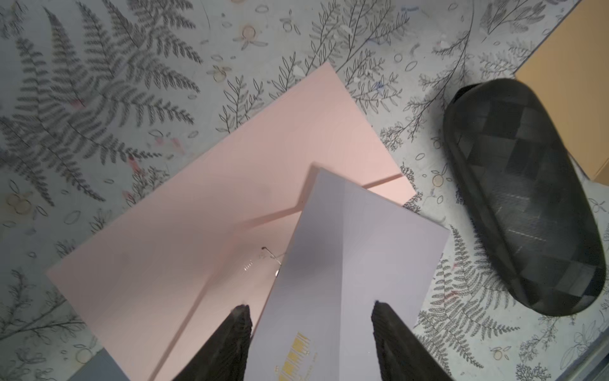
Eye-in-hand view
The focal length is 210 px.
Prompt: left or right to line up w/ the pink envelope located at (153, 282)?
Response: left

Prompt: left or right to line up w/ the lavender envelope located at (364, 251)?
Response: right

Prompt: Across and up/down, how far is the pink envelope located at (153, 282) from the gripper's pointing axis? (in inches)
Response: left 3.9 in, down 0.9 in

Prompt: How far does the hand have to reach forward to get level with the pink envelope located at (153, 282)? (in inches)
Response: 1.4 in

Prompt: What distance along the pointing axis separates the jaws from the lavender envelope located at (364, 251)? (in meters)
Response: 0.055 m

